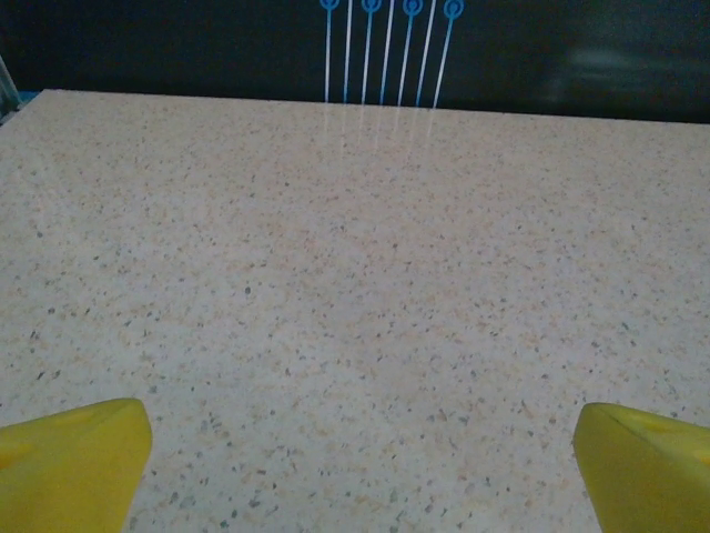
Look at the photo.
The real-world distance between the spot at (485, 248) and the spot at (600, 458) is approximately 206 mm.
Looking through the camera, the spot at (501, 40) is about 402 mm away.
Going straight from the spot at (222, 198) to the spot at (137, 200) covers 57 mm.
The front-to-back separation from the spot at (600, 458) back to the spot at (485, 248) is 196 mm.
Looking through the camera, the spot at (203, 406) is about 191 mm away.
